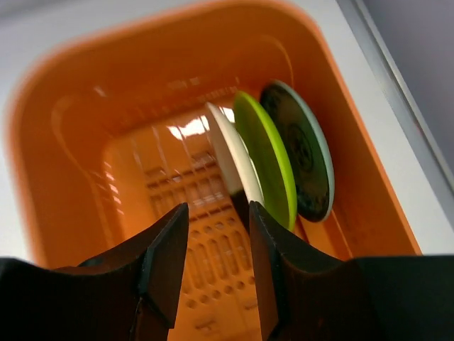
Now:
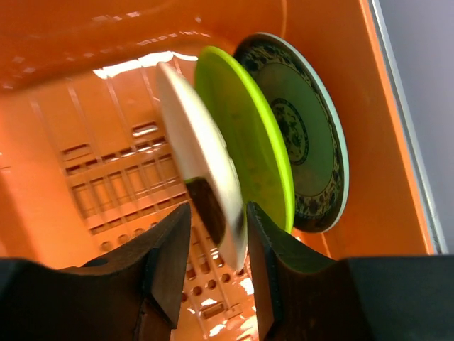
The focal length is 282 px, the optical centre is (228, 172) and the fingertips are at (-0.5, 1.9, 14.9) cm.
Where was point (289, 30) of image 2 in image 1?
[295, 80]
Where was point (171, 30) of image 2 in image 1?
[219, 87]
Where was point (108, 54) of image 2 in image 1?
[177, 106]
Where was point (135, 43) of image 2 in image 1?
[195, 97]
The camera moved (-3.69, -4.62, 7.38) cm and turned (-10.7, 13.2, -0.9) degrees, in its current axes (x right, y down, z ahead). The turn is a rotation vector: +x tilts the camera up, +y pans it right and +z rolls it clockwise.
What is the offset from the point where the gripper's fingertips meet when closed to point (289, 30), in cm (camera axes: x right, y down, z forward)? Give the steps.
In image 1: (295, 80)
Lens distortion: small
Corrected for the turn = (295, 80) rotated by (10.7, -13.2, 0.9) degrees = (233, 21)
Parallax in x = 233 − 289 = -56 px
Pixels from centre = 233 − 228 = 5 px
Depth = (focal length × move right − pixels from centre × move ahead) / parallax = (282 × (-3.69) − 5 × 7.38) / (-56) = (-1040.58 − 36.9) / (-56) = -1077.48 / (-56) = 19.2 cm
Right of the camera = (x − centre x) × depth / focal length = (289 − 228) × 19.2 / 282 = 4.2 cm
Down from the camera = (y − centre y) × depth / focal length = (30 − 172) × 19.2 / 282 = -9.7 cm
Offset = (right, down, depth) − fingertips = (4.2, -9.7, 19.2) − (-0.5, 1.9, 14.9) = (4.7, -11.6, 4.3) cm
Between the fingers? no
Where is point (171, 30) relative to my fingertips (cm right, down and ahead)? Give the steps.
In image 1: (219, 87)
Lens distortion: small
Corrected for the turn = (219, 87) rotated by (10.7, -13.2, 0.9) degrees = (151, 20)
Parallax in x = 151 − 171 = -20 px
Pixels from centre = 151 − 228 = -77 px
Depth = (focal length × move right − pixels from centre × move ahead) / parallax = (282 × (-3.69) − (-77) × 7.38) / (-20) = (-1040.58 − (-568.26)) / (-20) = -472.32 / (-20) = 23.6 cm
Right of the camera = (x − centre x) × depth / focal length = (171 − 228) × 23.6 / 282 = -4.8 cm
Down from the camera = (y − centre y) × depth / focal length = (30 − 172) × 23.6 / 282 = -11.9 cm
Offset = (right, down, depth) − fingertips = (-4.8, -11.9, 23.6) − (-0.5, 1.9, 14.9) = (-4.3, -13.8, 8.7) cm
Between the fingers? no
